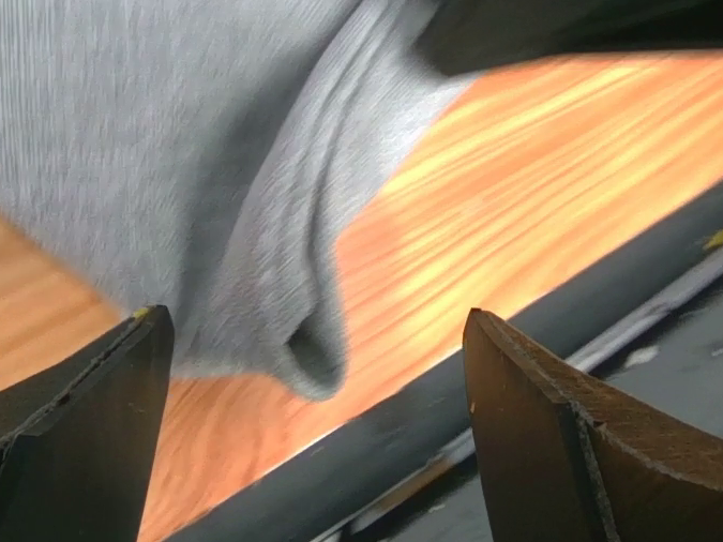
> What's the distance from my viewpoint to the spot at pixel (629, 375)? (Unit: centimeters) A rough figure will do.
Estimated at 25 centimeters.
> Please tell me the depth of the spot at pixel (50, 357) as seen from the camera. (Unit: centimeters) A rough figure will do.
Roughly 16 centimeters from the viewpoint.
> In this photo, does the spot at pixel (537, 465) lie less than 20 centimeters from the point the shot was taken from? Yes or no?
Yes
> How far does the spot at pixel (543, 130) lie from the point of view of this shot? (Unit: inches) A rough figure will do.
Roughly 9 inches from the viewpoint.
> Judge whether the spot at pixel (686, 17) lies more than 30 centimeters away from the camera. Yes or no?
No
